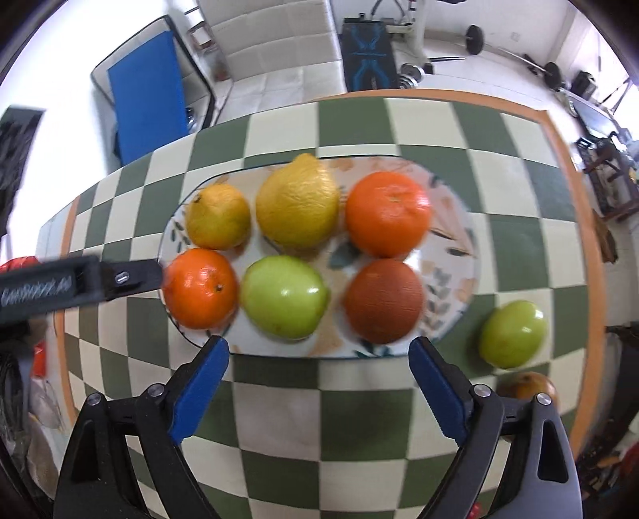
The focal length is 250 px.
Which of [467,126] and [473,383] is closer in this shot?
[473,383]

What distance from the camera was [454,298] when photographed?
0.160 metres

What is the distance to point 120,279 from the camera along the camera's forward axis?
0.095 meters

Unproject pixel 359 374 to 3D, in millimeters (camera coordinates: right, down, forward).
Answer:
(34, 83, 184)

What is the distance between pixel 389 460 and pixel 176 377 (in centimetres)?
19.5

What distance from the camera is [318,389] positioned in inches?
7.34

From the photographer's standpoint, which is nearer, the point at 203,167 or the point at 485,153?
the point at 485,153

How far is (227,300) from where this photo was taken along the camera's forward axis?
0.173 m

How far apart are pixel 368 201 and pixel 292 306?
0.081 metres

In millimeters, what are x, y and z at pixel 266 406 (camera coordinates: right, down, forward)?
(-44, 119, 190)

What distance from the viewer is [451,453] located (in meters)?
0.155

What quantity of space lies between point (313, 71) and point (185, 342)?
84.0cm

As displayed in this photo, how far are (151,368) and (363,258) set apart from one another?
25.1cm

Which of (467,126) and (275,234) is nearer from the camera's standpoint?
(275,234)

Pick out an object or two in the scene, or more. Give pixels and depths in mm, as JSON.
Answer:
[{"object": "checkered cloth", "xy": [320, 419], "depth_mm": 182}]

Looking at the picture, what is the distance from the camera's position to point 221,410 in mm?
195

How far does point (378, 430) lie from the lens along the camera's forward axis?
0.172 metres

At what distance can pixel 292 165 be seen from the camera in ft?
0.500
